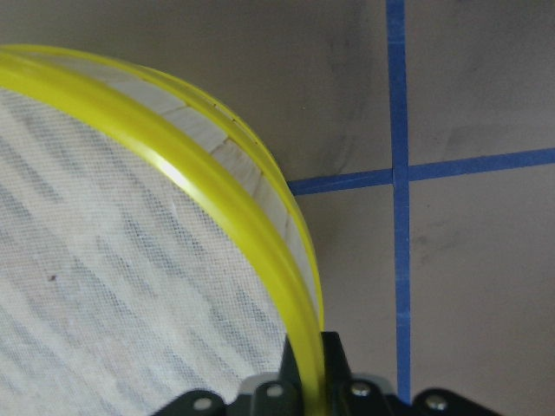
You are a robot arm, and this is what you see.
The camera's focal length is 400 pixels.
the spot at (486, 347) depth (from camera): 29 cm
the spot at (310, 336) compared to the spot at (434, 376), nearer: the spot at (310, 336)
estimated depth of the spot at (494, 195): 25 cm
